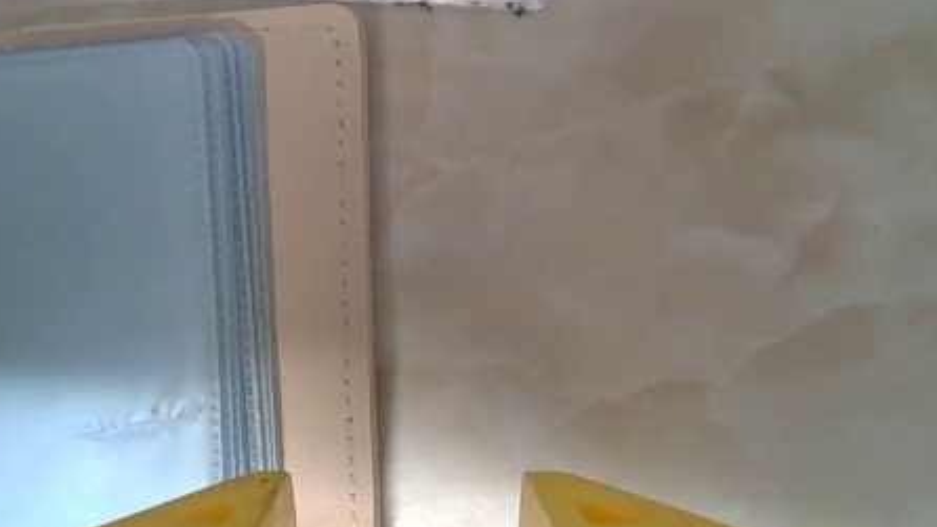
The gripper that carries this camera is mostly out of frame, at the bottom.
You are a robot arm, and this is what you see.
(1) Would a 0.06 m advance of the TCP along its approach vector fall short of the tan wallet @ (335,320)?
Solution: No
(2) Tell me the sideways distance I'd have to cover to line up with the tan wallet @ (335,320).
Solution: Left 0.011 m
